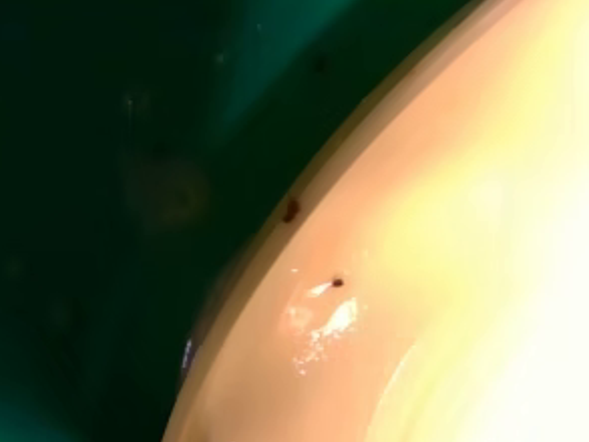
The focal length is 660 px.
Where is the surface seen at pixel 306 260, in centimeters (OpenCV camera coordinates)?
(0.1, 0.5, 7.9)

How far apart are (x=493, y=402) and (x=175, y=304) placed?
0.049m

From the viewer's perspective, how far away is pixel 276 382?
0.272 feet

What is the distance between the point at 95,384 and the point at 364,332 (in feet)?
0.118

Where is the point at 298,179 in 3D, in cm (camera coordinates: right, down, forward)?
(0.0, -0.5, 7.7)

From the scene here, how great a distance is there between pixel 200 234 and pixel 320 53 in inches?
0.92

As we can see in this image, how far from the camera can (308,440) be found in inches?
3.45

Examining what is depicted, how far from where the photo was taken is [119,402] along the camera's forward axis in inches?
3.32

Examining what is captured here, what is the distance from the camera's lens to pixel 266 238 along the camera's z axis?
78 millimetres

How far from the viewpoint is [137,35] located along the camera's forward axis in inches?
2.66

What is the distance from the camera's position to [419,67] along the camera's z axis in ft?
0.249

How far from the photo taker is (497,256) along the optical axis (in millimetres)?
88

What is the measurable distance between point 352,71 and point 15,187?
39mm

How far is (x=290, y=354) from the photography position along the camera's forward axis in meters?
0.082

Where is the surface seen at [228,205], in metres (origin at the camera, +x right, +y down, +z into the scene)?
(-0.008, -0.002, 0.075)

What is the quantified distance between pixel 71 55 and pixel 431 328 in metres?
0.056

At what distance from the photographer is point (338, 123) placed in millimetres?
76
